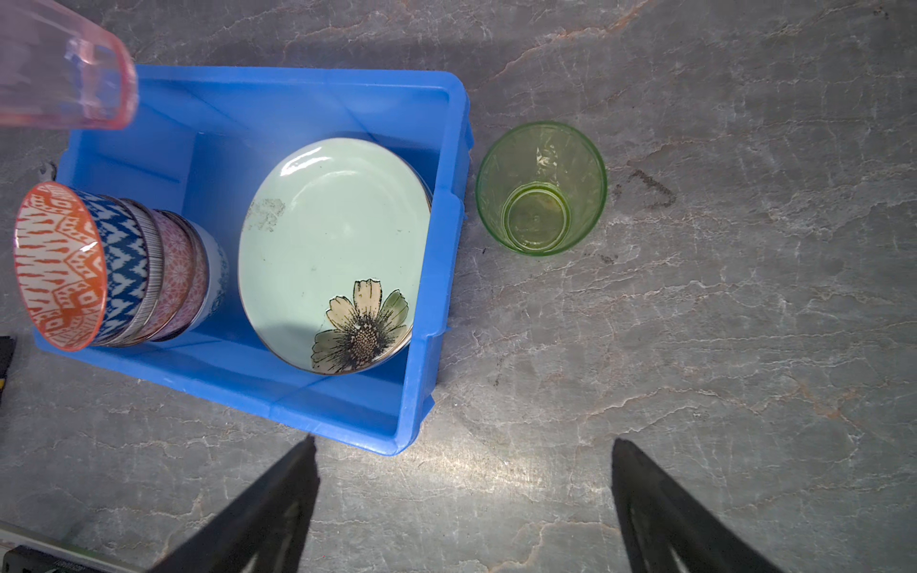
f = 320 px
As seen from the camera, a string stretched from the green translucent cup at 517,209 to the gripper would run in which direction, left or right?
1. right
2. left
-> 2
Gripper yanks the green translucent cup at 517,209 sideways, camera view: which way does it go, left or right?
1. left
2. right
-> 1
